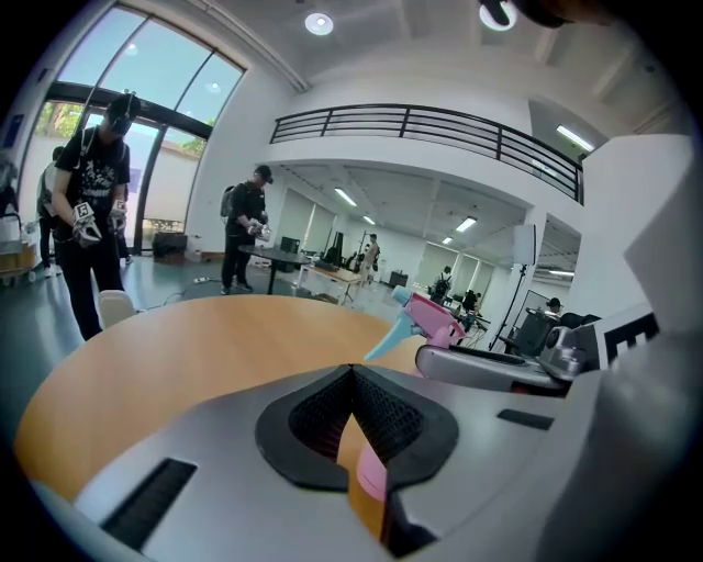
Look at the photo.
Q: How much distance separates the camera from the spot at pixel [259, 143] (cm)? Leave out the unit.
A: 259.4
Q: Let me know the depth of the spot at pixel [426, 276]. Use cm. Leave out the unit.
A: 479.8
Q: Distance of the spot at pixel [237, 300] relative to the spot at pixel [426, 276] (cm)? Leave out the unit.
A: 513.8
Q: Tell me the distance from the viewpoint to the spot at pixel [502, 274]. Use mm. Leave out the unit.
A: 4093
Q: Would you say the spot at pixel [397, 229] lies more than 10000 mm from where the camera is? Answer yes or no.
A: no
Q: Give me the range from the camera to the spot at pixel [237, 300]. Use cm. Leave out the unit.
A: 42.0
